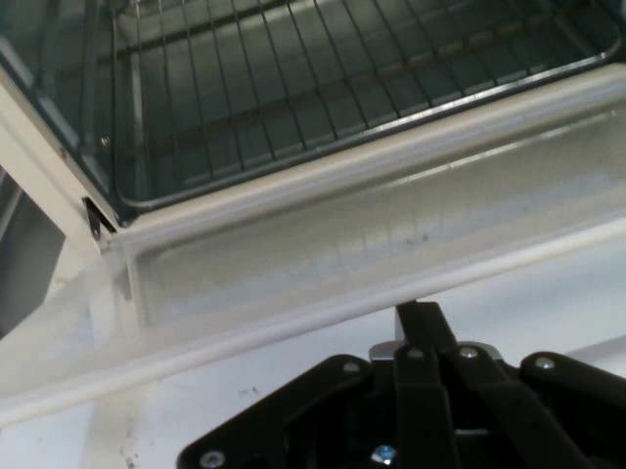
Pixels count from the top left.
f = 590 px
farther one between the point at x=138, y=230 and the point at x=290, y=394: the point at x=138, y=230
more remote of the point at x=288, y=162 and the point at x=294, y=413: the point at x=288, y=162
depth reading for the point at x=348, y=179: 395 mm
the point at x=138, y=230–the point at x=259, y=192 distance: 85 mm
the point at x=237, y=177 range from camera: 403 mm
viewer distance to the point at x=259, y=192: 392 mm
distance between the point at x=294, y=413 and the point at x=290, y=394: 7 mm
